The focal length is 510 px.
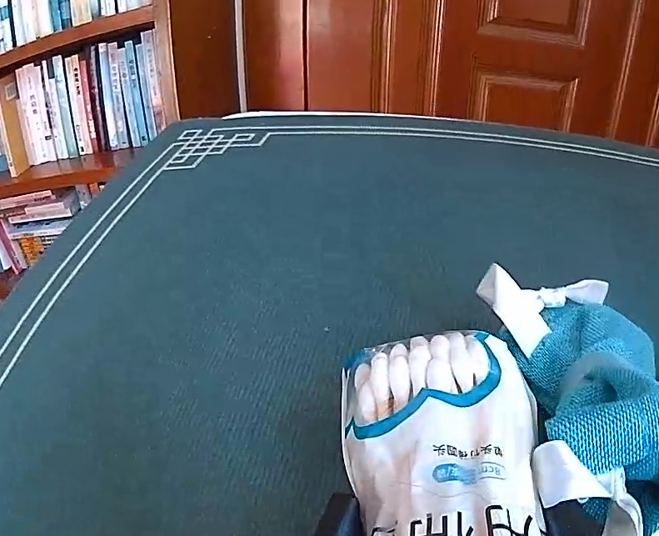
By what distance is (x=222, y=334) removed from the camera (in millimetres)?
225

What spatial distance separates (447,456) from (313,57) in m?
0.887

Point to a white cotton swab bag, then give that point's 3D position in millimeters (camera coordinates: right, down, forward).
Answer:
(442, 453), at (24, 39, 102)

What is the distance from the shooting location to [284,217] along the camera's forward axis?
0.979ft

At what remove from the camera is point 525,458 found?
0.099 meters

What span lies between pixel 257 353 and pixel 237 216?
4.60 inches

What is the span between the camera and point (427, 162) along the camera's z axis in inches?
13.64

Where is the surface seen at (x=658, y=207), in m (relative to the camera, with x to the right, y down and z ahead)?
(0.214, -0.050, 0.292)

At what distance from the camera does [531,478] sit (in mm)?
96

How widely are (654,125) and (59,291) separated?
3.100 ft

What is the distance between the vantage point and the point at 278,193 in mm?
324

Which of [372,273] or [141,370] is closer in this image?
[141,370]

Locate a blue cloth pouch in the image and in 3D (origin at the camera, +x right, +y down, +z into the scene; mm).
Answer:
[609,403], at (78, 37, 125)

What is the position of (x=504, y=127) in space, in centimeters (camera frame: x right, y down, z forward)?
(13.6, -12.0, 39.5)

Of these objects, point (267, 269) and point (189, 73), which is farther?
point (189, 73)

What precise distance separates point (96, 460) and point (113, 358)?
5.5 cm

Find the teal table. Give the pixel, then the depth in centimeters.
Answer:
(159, 369), 21.2 centimeters

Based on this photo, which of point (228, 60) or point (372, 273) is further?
point (228, 60)

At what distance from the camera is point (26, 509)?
16.2 centimetres

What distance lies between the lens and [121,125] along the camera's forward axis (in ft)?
2.844
